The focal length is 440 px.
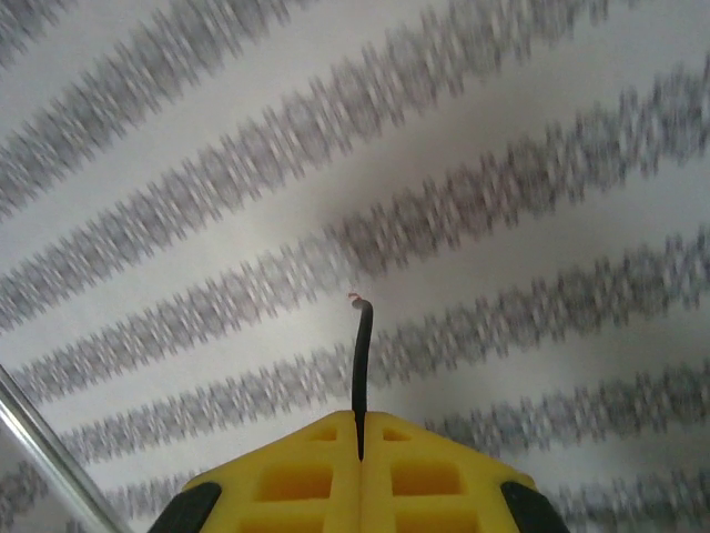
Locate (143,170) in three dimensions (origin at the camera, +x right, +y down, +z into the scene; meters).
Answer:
(-0.249, -0.119, 0.511)

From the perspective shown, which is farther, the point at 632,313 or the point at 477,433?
the point at 477,433

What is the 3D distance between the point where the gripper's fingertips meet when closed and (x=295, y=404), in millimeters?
519

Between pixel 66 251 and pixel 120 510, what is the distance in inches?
20.21

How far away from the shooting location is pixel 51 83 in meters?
0.50

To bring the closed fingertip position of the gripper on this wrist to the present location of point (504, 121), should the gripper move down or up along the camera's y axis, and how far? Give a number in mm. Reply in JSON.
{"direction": "up", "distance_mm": 170}

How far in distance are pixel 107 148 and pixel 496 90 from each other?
43.9 centimetres

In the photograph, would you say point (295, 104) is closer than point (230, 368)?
Yes

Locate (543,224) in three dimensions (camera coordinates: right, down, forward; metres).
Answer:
(0.179, -0.044, 0.413)

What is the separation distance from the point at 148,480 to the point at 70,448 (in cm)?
15.8

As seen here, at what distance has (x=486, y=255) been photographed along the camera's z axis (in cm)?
44.0

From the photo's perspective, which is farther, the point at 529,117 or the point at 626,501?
the point at 626,501

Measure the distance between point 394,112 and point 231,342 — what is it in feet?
1.16

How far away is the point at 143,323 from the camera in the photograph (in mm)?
604

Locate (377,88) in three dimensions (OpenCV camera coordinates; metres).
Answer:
(0.021, -0.172, 0.409)

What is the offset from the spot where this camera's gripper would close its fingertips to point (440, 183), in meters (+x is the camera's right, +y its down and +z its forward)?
(0.083, -0.121, 0.333)

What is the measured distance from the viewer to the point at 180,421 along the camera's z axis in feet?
2.17

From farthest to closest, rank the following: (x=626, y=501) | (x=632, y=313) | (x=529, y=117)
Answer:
(x=626, y=501) → (x=632, y=313) → (x=529, y=117)

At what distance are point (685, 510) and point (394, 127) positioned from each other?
0.53 metres

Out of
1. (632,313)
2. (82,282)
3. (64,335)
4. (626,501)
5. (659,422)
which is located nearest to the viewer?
(632,313)

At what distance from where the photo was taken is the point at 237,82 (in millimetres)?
443

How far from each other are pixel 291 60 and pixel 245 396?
0.43 meters

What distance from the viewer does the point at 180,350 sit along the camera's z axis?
23.80 inches

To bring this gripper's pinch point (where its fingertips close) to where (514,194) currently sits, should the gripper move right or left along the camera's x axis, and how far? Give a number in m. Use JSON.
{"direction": "right", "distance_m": 0.149}

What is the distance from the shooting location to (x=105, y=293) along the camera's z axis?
1.973 feet

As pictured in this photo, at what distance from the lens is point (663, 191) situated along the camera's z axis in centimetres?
37.5

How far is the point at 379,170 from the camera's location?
0.44 m
